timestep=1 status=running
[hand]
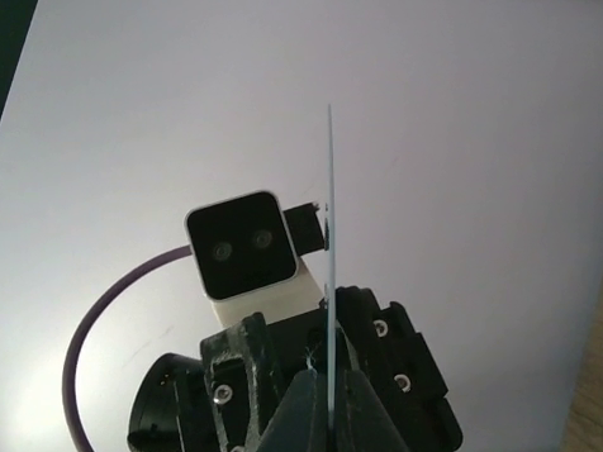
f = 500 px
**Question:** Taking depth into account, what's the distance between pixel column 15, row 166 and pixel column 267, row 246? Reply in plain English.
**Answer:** They're about 0.756 meters apart.

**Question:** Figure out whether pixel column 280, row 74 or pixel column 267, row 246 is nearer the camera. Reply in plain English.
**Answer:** Pixel column 267, row 246.

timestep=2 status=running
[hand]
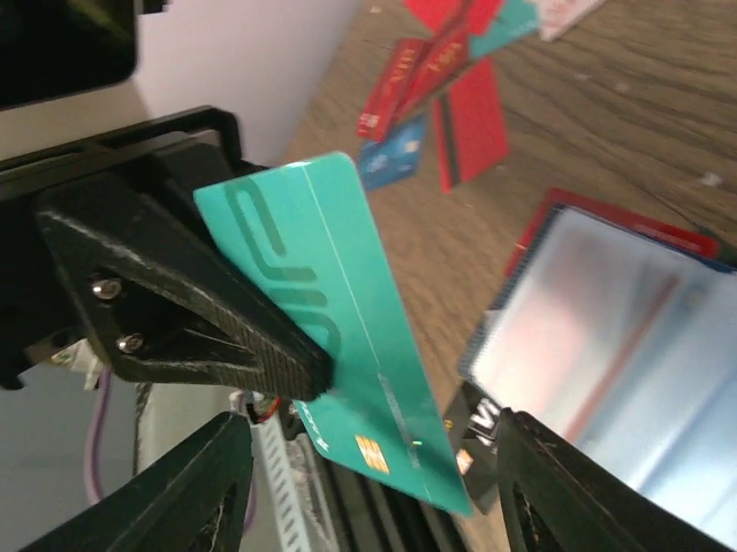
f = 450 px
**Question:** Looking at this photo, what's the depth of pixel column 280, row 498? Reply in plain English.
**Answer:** Somewhere near 0.370 meters.

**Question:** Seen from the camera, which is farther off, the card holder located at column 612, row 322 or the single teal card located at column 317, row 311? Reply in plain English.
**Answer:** The card holder is further.

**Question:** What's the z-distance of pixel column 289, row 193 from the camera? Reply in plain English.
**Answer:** 0.081 meters from the camera.

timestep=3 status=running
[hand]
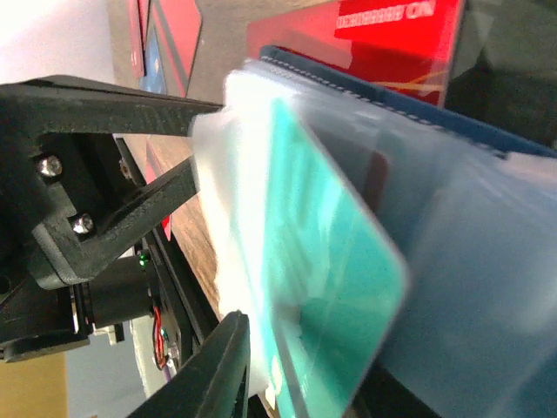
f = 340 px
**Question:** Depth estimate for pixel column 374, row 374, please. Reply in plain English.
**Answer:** It's 0.060 meters away.

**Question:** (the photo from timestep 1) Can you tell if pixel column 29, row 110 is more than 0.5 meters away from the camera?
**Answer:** yes

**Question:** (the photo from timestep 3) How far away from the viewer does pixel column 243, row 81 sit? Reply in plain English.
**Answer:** Depth: 0.096 meters.

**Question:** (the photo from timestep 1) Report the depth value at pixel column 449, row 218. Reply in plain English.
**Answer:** 0.710 meters.

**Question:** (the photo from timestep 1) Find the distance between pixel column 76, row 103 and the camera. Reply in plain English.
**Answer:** 0.807 meters from the camera.

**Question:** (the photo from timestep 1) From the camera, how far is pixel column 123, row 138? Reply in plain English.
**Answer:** Estimated at 0.790 meters.

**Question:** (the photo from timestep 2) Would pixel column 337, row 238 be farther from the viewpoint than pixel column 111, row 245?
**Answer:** no

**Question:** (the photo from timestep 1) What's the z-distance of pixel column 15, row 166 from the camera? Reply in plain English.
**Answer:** Roughly 0.818 meters.

